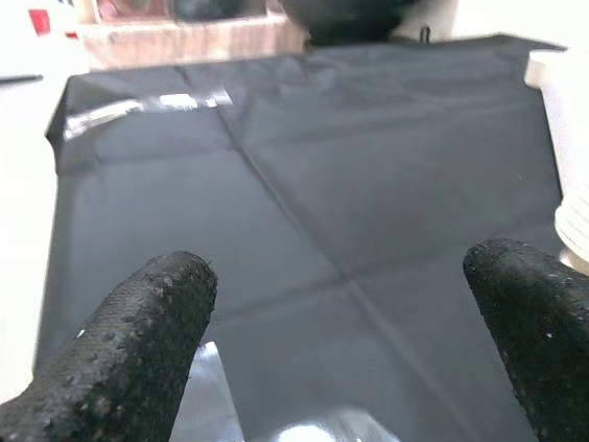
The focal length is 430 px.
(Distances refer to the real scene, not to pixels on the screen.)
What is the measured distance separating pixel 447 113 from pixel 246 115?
21.9cm

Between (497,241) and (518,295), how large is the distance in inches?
0.71

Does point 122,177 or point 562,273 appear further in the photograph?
point 122,177

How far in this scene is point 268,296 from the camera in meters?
0.226

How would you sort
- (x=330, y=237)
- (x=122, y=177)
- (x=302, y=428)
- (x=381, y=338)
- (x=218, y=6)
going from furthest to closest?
(x=218, y=6) > (x=122, y=177) > (x=330, y=237) > (x=381, y=338) > (x=302, y=428)

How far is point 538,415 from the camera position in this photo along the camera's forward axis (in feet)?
0.236

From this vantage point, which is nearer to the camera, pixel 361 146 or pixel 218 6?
pixel 361 146

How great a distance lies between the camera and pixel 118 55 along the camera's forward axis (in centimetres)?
109.8

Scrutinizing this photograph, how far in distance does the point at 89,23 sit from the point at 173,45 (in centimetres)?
20.6

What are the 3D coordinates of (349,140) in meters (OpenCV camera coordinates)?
(0.052, -0.075, 0.396)

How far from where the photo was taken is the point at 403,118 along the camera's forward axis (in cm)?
44.4

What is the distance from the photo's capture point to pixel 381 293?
0.740ft

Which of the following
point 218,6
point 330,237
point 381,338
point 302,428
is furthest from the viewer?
point 218,6

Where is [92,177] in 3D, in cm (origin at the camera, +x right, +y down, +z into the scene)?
(-15.9, -3.4, 34.1)

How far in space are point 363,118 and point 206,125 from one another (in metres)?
0.162

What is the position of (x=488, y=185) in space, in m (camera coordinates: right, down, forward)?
(0.152, -0.028, 0.325)

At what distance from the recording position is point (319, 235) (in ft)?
0.888

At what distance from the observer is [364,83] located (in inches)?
21.97

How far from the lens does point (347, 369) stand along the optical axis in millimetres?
186

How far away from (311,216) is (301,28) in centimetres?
90.3

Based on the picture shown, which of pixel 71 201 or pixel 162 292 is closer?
pixel 162 292

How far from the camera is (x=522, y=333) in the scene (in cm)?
7.7

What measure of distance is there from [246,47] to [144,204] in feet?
3.324
